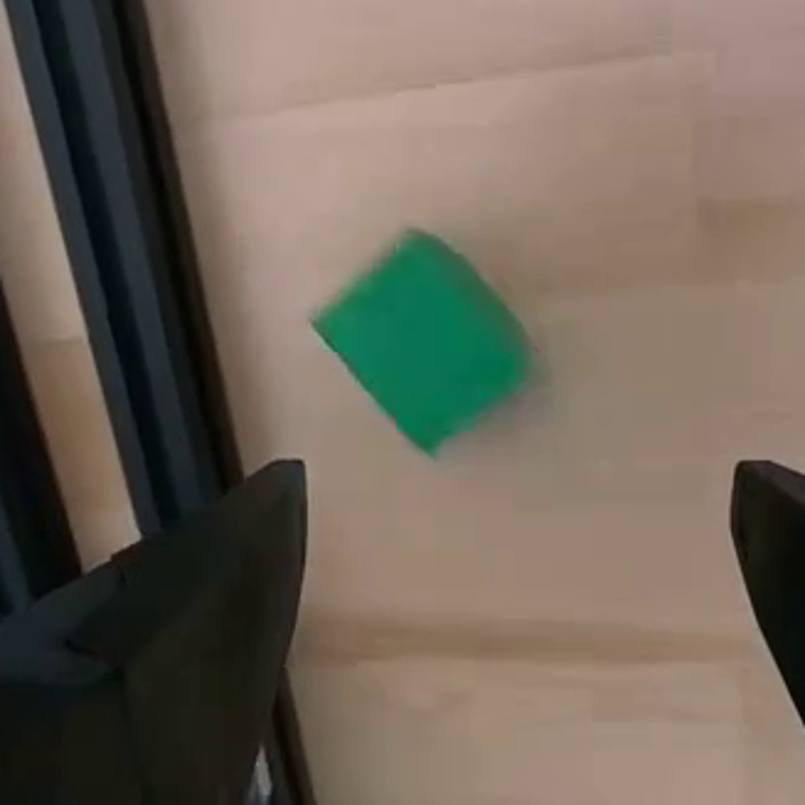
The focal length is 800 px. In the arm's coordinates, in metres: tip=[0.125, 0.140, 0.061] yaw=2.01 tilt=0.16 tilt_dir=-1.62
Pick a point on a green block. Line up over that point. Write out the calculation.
Green block: at (424, 338)
Where the gripper would land: (533, 366)
Gap right in the picture ≈ -0.022 m
Gap up in the picture ≈ 0.009 m
Picture right, in the arm's axes = (cos(yaw), sin(yaw)) = (cos(2.01), sin(2.01)) = (-0.425, 0.905)
Picture up, in the arm's axes = (-sin(yaw), cos(yaw)) = (-0.905, -0.425)
Move = gap right × picture right + gap up × picture up = -0.022 × (-0.425, 0.905) + 0.009 × (-0.905, -0.425) = (0.001, -0.024) m
Target = tip + move = (0.125, 0.140) + (0.001, -0.024) = (0.126, 0.116) m
Distance to move = √(0.001² + (-0.024)²) = 0.024 m
Lined up before the move (within 0.02 m)? 0.024 ≥ 0.02, so no
